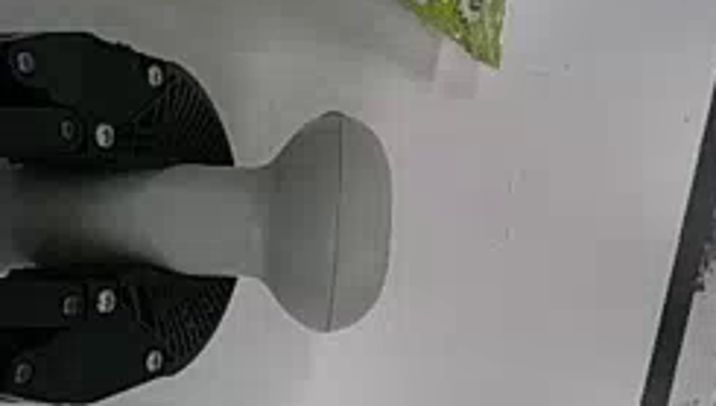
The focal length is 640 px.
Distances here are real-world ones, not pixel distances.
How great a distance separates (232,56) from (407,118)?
9.7 cm

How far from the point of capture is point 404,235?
33.4cm

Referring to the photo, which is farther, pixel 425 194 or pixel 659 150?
pixel 659 150

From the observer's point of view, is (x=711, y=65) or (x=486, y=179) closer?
(x=486, y=179)

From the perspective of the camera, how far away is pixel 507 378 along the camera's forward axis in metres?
0.395

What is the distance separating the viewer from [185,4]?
257 mm

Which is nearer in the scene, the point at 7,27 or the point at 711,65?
the point at 7,27

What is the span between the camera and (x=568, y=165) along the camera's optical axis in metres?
0.407

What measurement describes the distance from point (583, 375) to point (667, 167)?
0.589 feet

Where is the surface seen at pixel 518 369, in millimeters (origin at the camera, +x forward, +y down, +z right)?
(401, 108, 104)

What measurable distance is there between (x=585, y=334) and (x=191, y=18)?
336 mm

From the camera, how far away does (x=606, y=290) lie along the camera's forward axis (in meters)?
0.449

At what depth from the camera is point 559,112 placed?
1.303 feet

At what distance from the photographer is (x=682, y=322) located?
2.082 metres

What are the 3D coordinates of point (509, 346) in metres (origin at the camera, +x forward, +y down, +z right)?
(0.394, 0.091, 0.097)

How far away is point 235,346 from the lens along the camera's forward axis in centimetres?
28.5

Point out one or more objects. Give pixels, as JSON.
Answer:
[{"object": "scanner", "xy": [331, 226]}]

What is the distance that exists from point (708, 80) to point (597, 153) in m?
0.168
